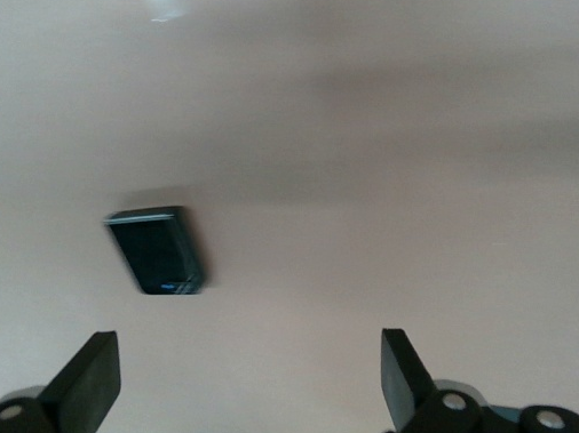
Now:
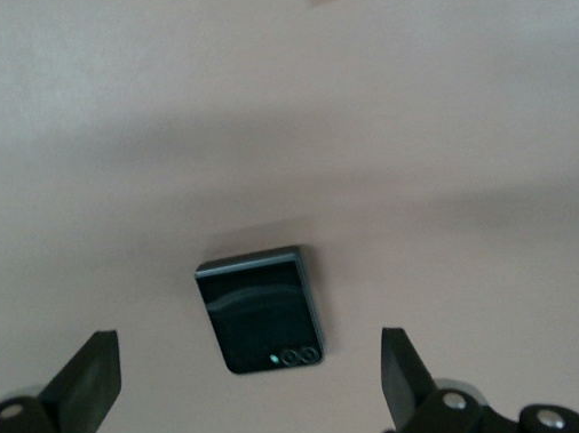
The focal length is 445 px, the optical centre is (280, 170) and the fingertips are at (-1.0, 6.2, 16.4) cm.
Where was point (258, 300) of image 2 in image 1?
[149, 245]
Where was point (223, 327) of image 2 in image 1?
[130, 261]
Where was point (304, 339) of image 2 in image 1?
[182, 276]
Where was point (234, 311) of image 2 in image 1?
[135, 251]
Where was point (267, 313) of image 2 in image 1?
[156, 255]
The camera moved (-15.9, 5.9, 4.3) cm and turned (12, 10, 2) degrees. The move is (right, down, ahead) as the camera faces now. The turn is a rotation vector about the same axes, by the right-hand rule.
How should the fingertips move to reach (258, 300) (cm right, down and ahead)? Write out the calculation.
Match in image 1: (149, 245)
Lens distortion: small
Corrected for the turn = (149, 245) rotated by (-12, -10, -2) degrees = (52, 363)
Disparity in x = 52 - 258 = -206 px
Pixels from centre = 52 - 280 = -228 px
Depth = (focal length * move right - pixels from centre * move ahead) / disparity = (445 * (-15.9) - (-228) * 4.3) / (-206) = (-7075.5 - (-980.4)) / (-206) = -6095.1 / (-206) = 29.6 cm
Right of the camera = (x - centre x) * depth / focal length = (258 - 280) * 29.6 / 445 = -1.5 cm
Down from the camera = (y - centre y) * depth / focal length = (300 - 170) * 29.6 / 445 = 8.6 cm
Offset = (right, down, depth) - fingertips = (-1.5, 8.6, 29.6) - (-1.0, 6.2, 16.4) = (-0.5, 2.4, 13.2) cm
Is that point where the fingertips would close? no
